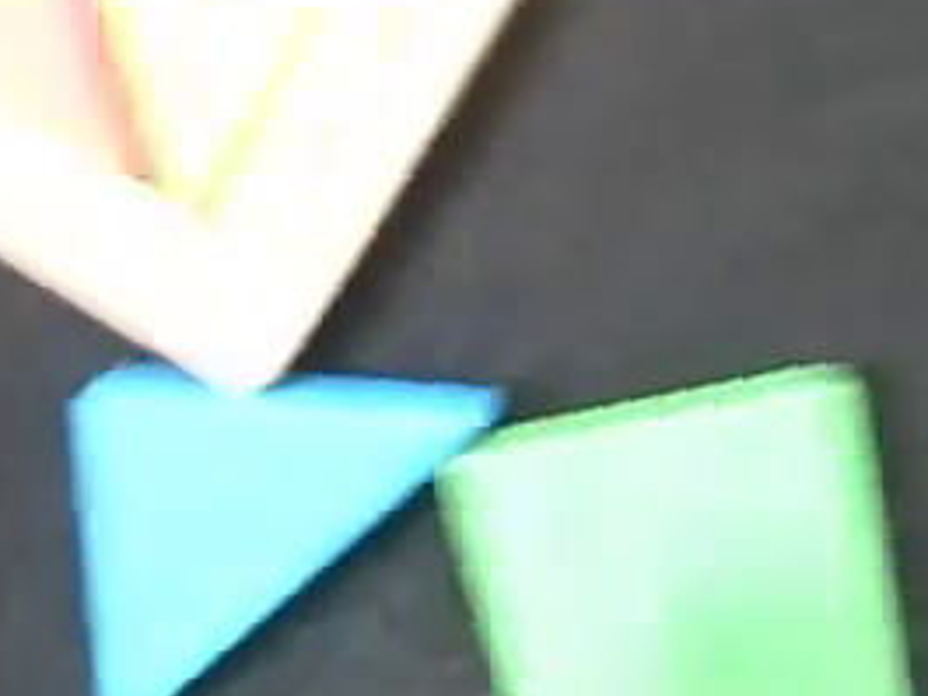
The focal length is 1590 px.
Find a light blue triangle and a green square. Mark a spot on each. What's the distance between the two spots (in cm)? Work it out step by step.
Light blue triangle: at (222, 526), depth ≈ 13.7 cm
Green square: at (677, 578), depth ≈ 14.1 cm
Difference across the image ≈ 4.0 cm
Depth difference = 14.1 − 13.7 = 0.4 cm
Total distance = √(difference across the image² + depth difference²) = √(4.0² + 0.4²) = 4.0 cm
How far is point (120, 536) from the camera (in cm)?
13.8
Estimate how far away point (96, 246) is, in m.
0.130
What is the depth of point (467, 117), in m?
0.134
